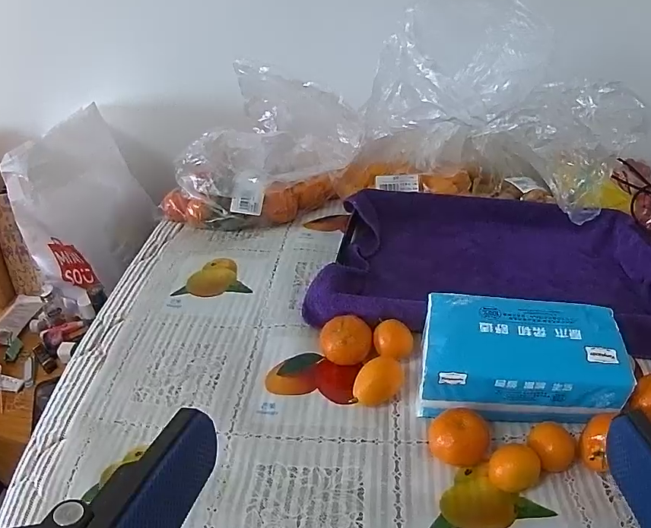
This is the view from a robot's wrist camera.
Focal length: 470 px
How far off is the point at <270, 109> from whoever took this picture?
Looks like 18.6 inches.
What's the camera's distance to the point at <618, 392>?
Somewhere near 10.8 inches.
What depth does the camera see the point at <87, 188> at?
It's about 22.8 inches away.
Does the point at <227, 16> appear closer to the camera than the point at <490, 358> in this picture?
no
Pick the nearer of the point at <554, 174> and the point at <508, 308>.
It's the point at <508, 308>.
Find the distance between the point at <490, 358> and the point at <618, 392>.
approx 4.0 inches
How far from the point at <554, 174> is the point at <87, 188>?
Close to 23.5 inches.
